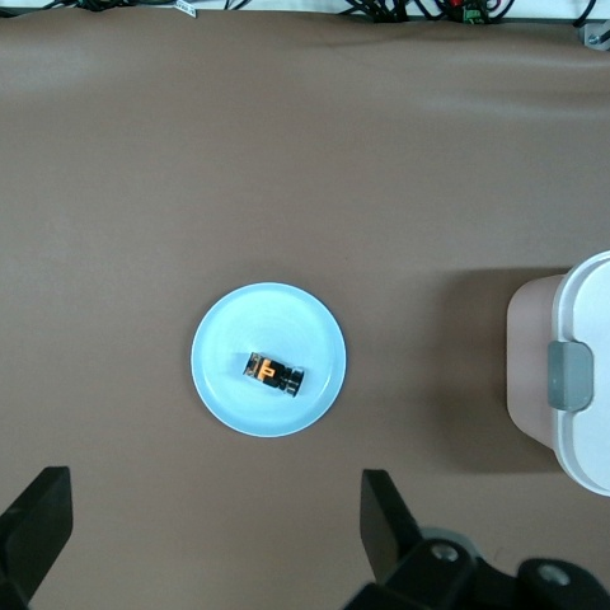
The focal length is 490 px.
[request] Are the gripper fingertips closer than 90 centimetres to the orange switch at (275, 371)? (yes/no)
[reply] yes
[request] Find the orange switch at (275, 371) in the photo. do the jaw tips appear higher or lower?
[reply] In the photo, the jaw tips appear lower than the orange switch at (275, 371).
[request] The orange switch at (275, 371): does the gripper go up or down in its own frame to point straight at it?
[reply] Move down.
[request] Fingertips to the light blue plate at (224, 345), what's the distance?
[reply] Distance is 0.441 metres.
